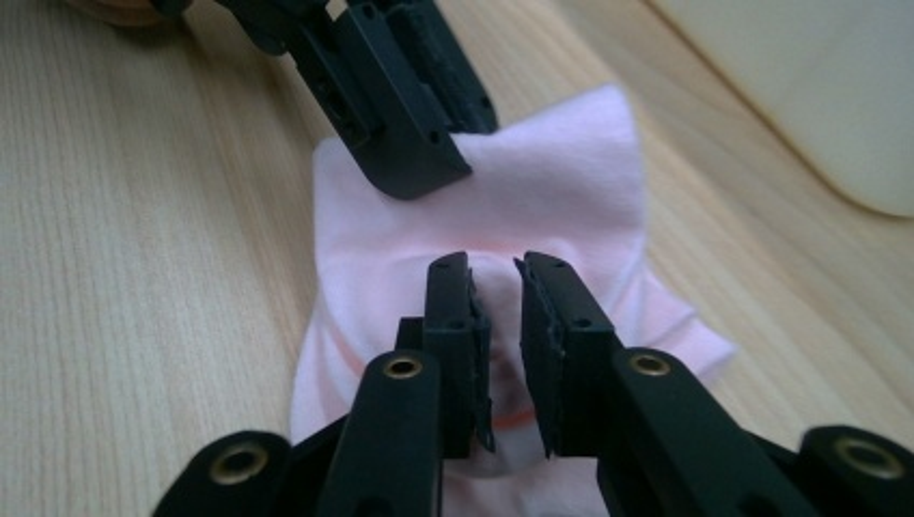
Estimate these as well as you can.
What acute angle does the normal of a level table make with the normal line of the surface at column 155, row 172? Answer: 0 deg.
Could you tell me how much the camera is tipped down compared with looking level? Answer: 60 deg.
